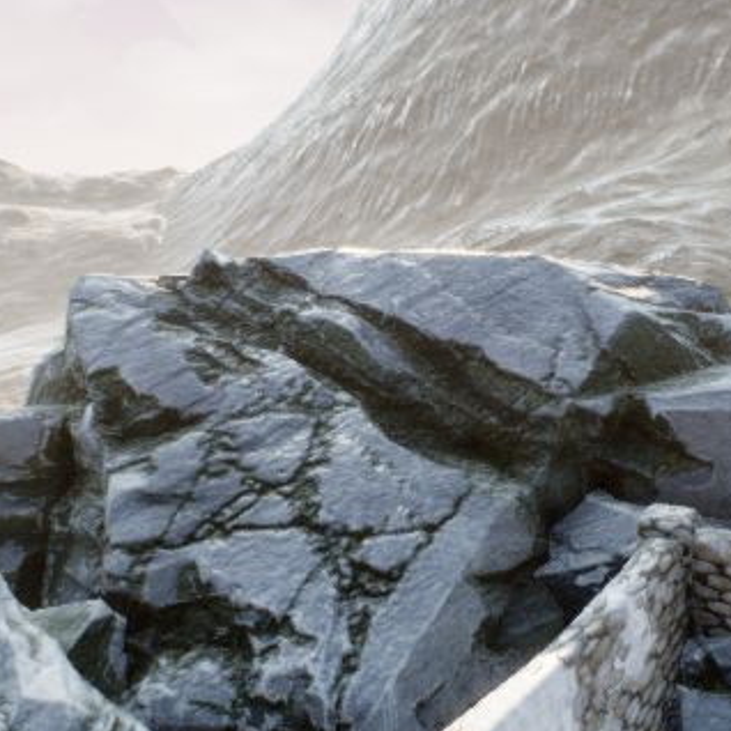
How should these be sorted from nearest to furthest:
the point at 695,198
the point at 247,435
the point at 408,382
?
1. the point at 247,435
2. the point at 408,382
3. the point at 695,198

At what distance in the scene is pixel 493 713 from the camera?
6.72m

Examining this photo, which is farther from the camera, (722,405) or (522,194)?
(522,194)

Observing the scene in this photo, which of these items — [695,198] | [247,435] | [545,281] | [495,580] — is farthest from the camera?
[695,198]

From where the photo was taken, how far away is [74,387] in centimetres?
1615

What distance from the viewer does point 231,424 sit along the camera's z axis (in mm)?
12796

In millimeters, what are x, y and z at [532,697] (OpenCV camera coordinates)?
(1615, 3169, 6950)

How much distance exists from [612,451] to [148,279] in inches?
414

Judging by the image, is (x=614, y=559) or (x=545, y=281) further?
(x=545, y=281)

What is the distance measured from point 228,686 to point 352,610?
1768 millimetres

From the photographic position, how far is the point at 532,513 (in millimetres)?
11239

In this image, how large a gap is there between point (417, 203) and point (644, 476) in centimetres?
6922

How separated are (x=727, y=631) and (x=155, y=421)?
9.72 metres

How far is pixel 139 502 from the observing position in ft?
38.9

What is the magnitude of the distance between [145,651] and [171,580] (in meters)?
1.06

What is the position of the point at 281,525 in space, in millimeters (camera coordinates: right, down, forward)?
(-1149, 2293, 10870)

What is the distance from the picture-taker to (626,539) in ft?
36.1

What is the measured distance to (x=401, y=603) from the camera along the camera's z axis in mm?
9620

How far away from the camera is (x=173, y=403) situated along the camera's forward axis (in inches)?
525

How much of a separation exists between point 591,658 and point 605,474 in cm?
501

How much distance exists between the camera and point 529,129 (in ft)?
251

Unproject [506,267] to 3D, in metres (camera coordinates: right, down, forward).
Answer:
(2.96, -2.02, 14.89)
